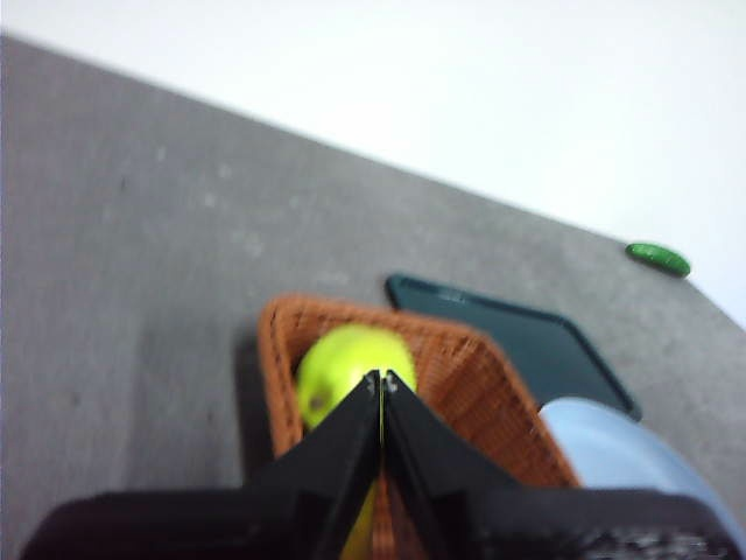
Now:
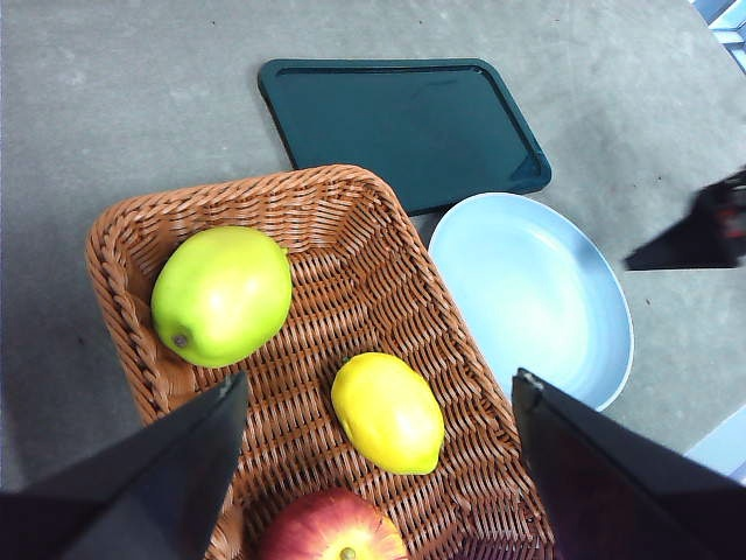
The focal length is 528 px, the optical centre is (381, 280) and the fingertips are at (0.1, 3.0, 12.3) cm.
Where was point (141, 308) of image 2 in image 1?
[290, 371]
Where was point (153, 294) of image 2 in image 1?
[301, 362]
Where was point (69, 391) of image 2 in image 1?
[188, 453]
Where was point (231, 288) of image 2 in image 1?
[369, 361]
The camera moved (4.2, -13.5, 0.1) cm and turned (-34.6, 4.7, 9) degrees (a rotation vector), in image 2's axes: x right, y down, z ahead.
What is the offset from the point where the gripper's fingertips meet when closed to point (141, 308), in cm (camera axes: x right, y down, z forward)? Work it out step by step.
Match in image 1: (290, 371)
Lens distortion: small
Without the rotation = (290, 371) rotated by (34.6, -4.7, -9) degrees = (224, 55)
Disparity in y = 55 - 308 = -253 px
Pixels from centre = 55 - 280 = -225 px
Depth = (focal length * move down - pixels from centre * move ahead) / disparity = (528 * (-13.5) - (-225) * 0.1) / (-253) = (-7128 - (-22.5)) / (-253) = -7105.5 / (-253) = 28.1 cm
Right of the camera = (x - centre x) * depth / focal length = (141 - 381) * 28.1 / 528 = -12.8 cm
Down from the camera = (y - centre y) * depth / focal length = (308 - 280) * 28.1 / 528 = 1.5 cm
From the fingertips = (right, down, depth) - fingertips = (-12.8, 1.5, 28.1) - (0.1, 3.0, 12.3) = (-12.9, -1.5, 15.8) cm
Would closing now pinch that exact spot? no
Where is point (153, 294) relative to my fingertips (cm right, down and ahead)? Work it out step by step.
Match in image 1: (301, 362)
Lens distortion: small
Without the rotation = (301, 362) rotated by (34.6, -4.7, -9) degrees = (233, 43)
Disparity in y = 43 - 294 = -251 px
Pixels from centre = 43 - 280 = -237 px
Depth = (focal length * move down - pixels from centre * move ahead) / disparity = (528 * (-13.5) - (-237) * 0.1) / (-251) = (-7128 - (-23.7)) / (-251) = -7104.3 / (-251) = 28.3 cm
Right of the camera = (x - centre x) * depth / focal length = (153 - 381) * 28.3 / 528 = -12.2 cm
Down from the camera = (y - centre y) * depth / focal length = (294 - 280) * 28.3 / 528 = 0.8 cm
From the fingertips = (right, down, depth) - fingertips = (-12.2, 0.8, 28.3) - (0.1, 3.0, 12.3) = (-12.3, -2.2, 16.0) cm
Would closing now pinch that exact spot? no
